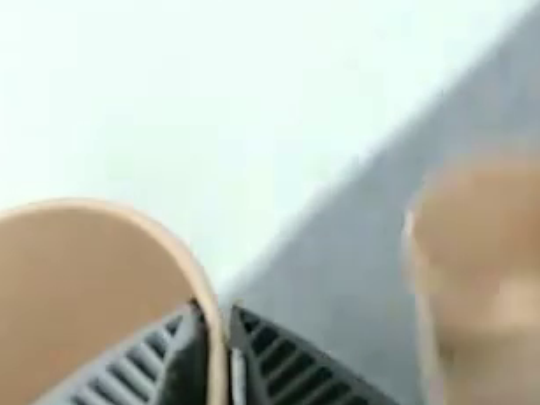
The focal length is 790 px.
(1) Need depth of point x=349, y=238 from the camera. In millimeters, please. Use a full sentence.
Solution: In this image, the depth of point x=349, y=238 is roughly 576 millimeters.
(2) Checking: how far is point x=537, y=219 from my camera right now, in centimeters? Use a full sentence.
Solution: From where the picture was taken, point x=537, y=219 is about 32.1 centimeters away.
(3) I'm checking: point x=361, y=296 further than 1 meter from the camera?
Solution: no
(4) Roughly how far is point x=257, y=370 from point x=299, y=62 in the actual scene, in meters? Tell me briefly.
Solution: Straight-line distance, point x=257, y=370 to point x=299, y=62: 0.446 meters.
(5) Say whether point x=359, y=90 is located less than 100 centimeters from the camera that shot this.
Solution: yes
